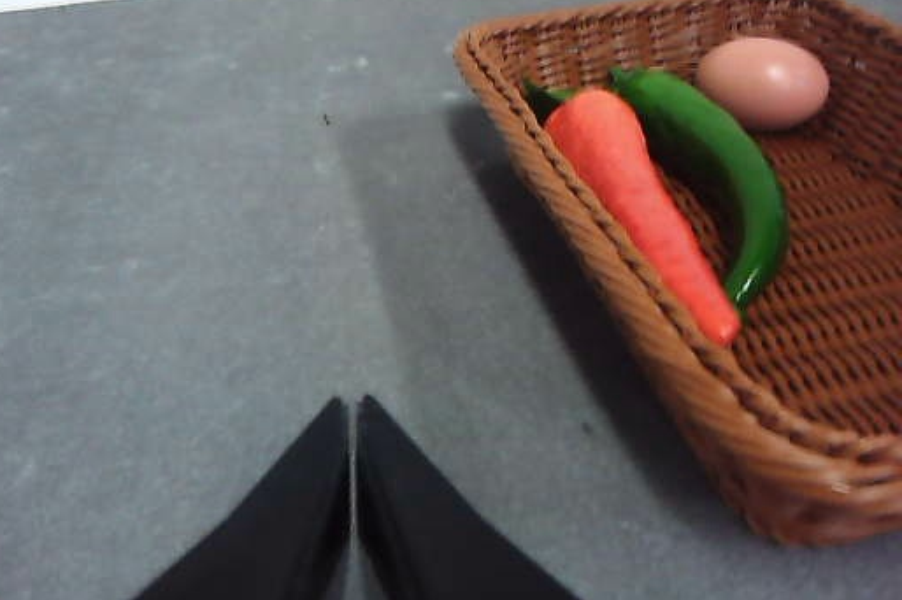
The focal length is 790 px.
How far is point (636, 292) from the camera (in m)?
0.23
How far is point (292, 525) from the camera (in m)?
0.08
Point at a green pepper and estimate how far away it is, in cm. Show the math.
Pixel: (697, 139)
Opposite edges: (687, 184), (756, 145)
Apparent size = sqrt((756 - 687)^2 + (184 - 145)^2) = 79 px
Actual size: about 3.5 cm
Depth = focal length * actual size / apparent size = 790 * 3.5 / 79 = 35.0 cm
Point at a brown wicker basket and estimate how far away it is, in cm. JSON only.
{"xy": [790, 414], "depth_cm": 18.4}
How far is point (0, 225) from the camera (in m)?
0.41
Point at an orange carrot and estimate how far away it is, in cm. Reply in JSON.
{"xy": [595, 130], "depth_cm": 33.6}
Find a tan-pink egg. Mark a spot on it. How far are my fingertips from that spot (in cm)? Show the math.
Where the fingertips would meet: pixel (360, 418), depth: about 12.3 cm
Tan-pink egg: pixel (767, 81), depth: about 37.6 cm
Forward = object depth - fingertip depth = 37.6 - 12.3 = 25.3 cm
Right of the fingertips: about 19.3 cm
Down from the fingertips: about -9.8 cm
Total distance = sqrt(forward^2 + right^2 + down^2) = sqrt(25.3^2 + 19.3^2 + (-9.8)^2) = 33.3 cm
